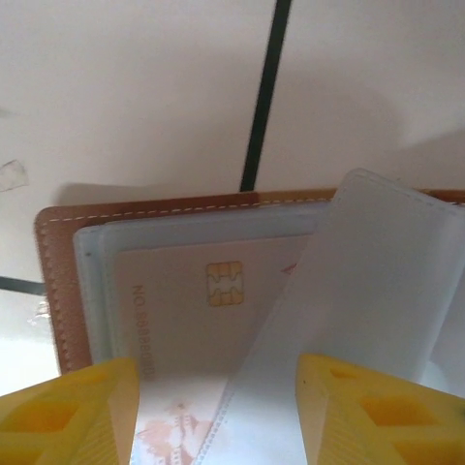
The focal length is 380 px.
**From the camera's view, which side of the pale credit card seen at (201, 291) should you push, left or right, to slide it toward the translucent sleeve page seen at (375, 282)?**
Left

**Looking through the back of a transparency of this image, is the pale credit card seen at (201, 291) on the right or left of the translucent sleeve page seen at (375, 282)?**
Right

